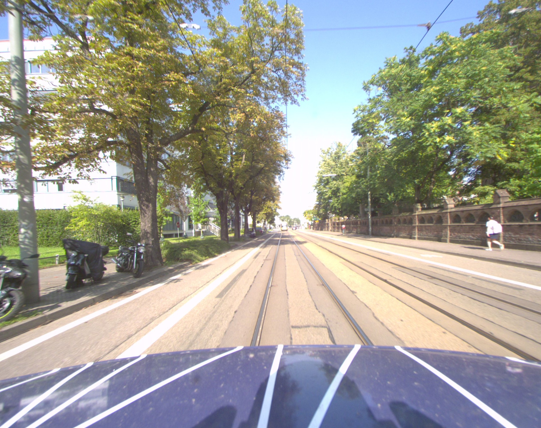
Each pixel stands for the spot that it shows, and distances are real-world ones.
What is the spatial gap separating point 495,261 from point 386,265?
13.4ft

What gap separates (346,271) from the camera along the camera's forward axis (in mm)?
7802

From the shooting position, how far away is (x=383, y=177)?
65.9 feet

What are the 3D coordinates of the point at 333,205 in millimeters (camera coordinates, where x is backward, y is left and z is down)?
(-52735, -14933, -2001)

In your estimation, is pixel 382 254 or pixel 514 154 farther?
pixel 514 154

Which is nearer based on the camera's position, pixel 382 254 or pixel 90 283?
pixel 90 283

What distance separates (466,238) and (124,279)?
17.1 meters

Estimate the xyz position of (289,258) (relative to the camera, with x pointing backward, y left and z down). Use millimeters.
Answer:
(-11608, -1017, 2330)

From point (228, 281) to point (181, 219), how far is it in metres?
36.3

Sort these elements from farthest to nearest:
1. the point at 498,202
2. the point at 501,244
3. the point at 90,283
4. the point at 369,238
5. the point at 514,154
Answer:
the point at 369,238 → the point at 514,154 → the point at 498,202 → the point at 501,244 → the point at 90,283

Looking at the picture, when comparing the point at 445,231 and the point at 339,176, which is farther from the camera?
the point at 339,176

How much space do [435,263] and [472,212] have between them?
20.5 ft

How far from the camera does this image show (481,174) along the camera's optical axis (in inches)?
815

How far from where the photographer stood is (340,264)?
367 inches

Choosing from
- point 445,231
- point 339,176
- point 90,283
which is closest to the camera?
point 90,283

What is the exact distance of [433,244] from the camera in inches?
575

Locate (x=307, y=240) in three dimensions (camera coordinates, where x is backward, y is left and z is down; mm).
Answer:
(-24474, -4109, 2911)

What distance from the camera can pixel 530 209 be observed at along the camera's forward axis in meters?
9.25

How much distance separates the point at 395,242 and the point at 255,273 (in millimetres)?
14310

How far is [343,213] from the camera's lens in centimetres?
4789

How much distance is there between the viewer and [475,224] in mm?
12059

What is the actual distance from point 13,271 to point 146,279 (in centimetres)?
371

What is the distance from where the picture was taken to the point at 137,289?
6816 mm
